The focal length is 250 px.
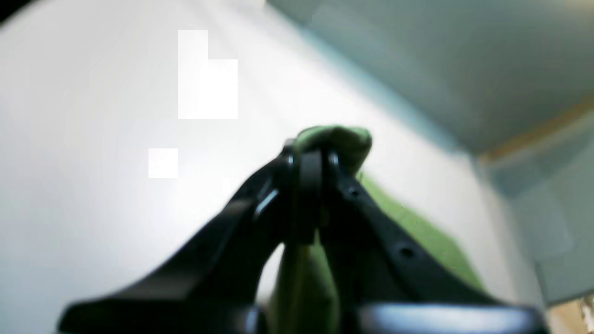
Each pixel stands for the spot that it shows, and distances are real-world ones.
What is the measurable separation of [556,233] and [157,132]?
87.6 cm

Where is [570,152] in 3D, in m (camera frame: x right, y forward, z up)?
(0.704, 0.650, 0.045)

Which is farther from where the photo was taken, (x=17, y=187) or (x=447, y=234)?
(x=447, y=234)

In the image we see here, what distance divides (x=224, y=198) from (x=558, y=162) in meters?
0.866

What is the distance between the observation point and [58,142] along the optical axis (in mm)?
214

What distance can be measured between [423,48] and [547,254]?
0.582 metres

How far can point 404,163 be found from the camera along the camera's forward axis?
20.90 inches

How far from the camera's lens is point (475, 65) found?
57.5cm

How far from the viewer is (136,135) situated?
10.03 inches

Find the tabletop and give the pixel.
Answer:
(93, 139)

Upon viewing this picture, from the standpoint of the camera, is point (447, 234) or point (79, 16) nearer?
point (79, 16)

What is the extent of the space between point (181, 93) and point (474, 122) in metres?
0.725

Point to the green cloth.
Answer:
(343,141)

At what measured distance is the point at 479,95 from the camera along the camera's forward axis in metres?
0.626

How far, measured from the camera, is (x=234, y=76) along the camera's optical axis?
37.9 centimetres

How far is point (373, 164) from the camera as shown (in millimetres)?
462

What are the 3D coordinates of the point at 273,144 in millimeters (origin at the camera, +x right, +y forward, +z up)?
(-40, 351, 35)

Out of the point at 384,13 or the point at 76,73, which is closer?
the point at 76,73

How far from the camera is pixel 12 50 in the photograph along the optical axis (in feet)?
0.750
